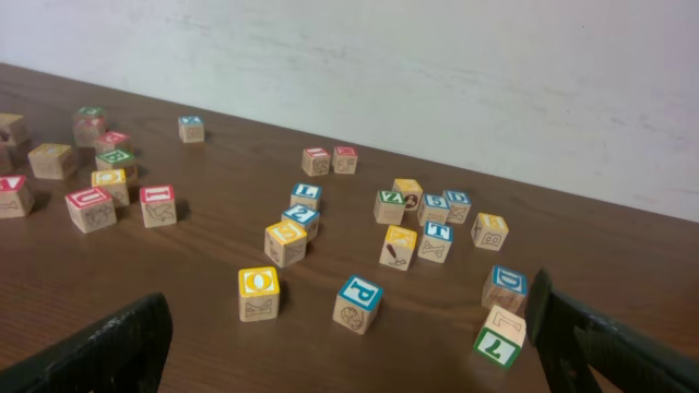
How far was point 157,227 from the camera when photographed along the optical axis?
35.9 centimetres

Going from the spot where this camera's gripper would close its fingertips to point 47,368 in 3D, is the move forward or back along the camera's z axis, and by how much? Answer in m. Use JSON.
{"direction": "back", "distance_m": 0.039}

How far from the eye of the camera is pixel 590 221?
20.78 inches

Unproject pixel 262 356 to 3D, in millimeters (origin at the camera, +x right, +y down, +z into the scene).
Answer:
(-61, 119, 259)

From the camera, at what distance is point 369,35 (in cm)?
53.9

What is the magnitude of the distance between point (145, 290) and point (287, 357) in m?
0.132

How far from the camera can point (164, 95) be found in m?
0.658

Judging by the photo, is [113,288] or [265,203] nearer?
[113,288]

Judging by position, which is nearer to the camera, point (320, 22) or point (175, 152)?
point (175, 152)

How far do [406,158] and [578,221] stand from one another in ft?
0.900

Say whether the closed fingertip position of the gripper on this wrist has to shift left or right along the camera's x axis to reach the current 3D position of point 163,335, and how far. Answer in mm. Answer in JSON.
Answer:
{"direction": "left", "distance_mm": 44}

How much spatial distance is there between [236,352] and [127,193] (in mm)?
225

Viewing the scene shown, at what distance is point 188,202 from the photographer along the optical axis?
1.322 feet

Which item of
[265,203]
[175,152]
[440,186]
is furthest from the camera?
[440,186]

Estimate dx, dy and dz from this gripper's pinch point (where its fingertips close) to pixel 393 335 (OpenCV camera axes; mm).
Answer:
(40, 82, 199)

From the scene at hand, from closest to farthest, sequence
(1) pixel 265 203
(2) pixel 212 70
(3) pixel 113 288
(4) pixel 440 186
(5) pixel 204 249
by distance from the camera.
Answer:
(3) pixel 113 288 < (5) pixel 204 249 < (1) pixel 265 203 < (4) pixel 440 186 < (2) pixel 212 70

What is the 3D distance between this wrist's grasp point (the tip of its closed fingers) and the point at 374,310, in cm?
19.4

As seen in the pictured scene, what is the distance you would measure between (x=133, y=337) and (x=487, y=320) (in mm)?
275

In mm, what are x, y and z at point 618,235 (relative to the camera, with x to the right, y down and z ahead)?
(392, 58, 505)

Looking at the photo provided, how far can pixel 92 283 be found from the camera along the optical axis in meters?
0.289

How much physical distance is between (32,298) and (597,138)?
0.710m

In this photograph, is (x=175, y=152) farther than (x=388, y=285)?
Yes

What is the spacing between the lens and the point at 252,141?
1.863 ft

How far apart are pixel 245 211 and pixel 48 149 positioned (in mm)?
231

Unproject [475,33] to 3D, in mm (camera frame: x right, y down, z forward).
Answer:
(187, -234, 509)

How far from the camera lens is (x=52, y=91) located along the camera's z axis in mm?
614

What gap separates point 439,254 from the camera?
0.379 m
